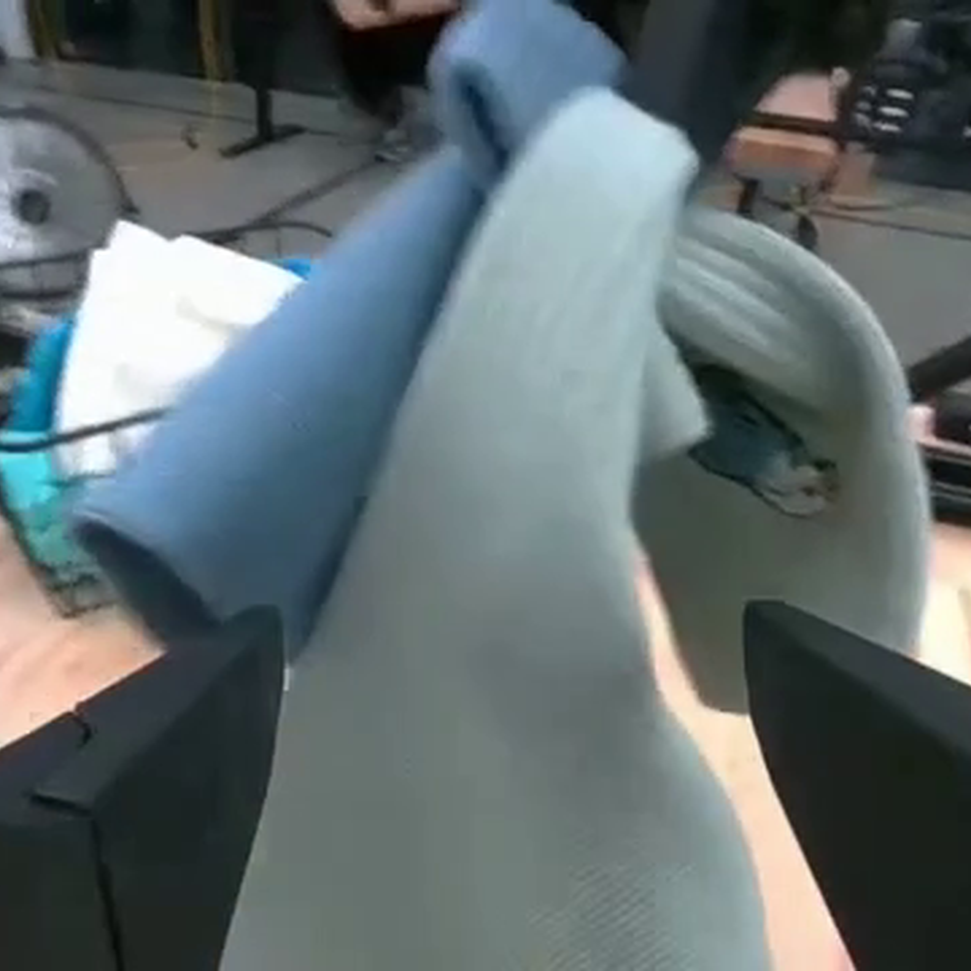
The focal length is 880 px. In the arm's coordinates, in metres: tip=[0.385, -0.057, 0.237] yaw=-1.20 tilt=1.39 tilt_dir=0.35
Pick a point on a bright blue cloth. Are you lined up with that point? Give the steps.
Bright blue cloth: at (214, 527)
Where the gripper would land, going straight down: (506, 759)
Error right in the picture: about -0.041 m
Error up in the picture: about 0.011 m
Picture right, in the arm's axes = (cos(yaw), sin(yaw)) = (cos(-1.20), sin(-1.20)) = (0.362, -0.932)
Picture up, in the arm's axes = (-sin(yaw), cos(yaw)) = (0.932, 0.362)
Move = error right * picture right + error up * picture up = -0.041 * (0.362, -0.932) + 0.011 * (0.932, 0.362) = (-0.005, 0.042) m
New position = tip + move = (0.385, -0.057) + (-0.005, 0.042) = (0.380, -0.015) m
Length of the move = sqrt((-0.005)^2 + 0.042^2) = 0.042 m
Lined up (within 0.02 m)? 0.042 >= 0.02, so no
